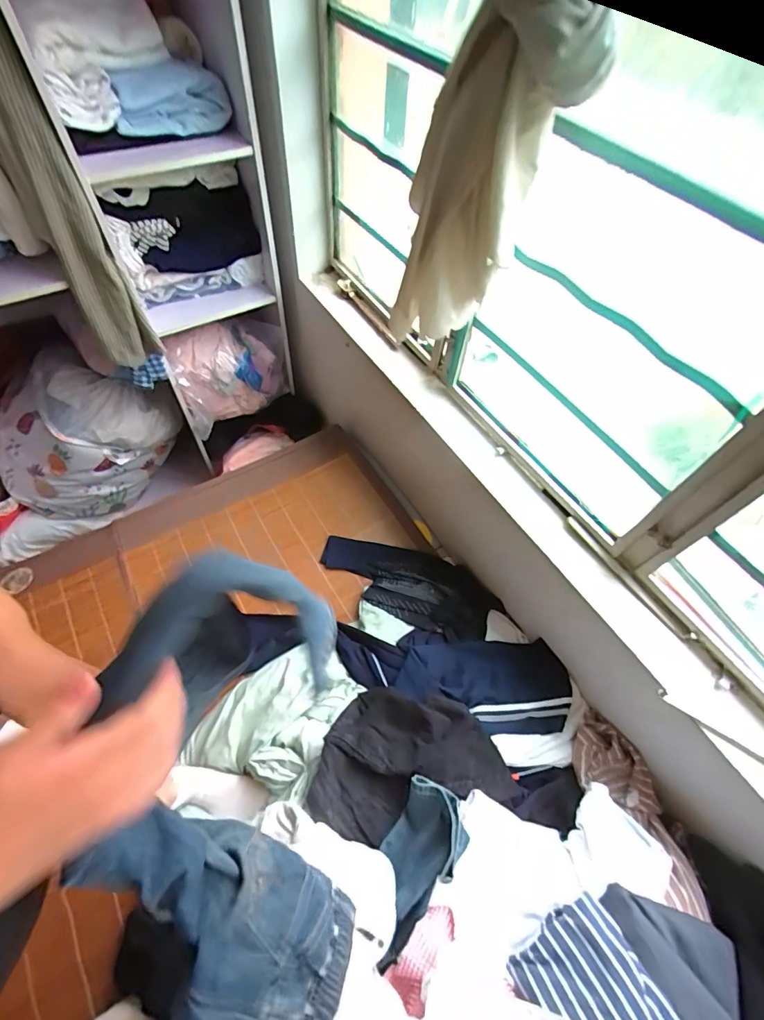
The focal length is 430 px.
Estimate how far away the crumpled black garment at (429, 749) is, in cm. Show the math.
Opposite edges: (306, 793), (518, 793)
Physical span ≈ 41.8 cm
Apparent span = 518 - 306 = 212 px
Depth = focal length · physical span / apparent span = 430 · 41.8 / 212 = 84.8 cm
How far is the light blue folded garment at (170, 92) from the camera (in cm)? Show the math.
Opposite edges: (117, 97), (229, 98)
Physical span ≈ 26.4 cm
Apparent span = √((229 - 117)² + (98 - 97)²) = 112 px
Depth = focal length · physical span / apparent span = 430 · 26.4 / 112 = 101.4 cm
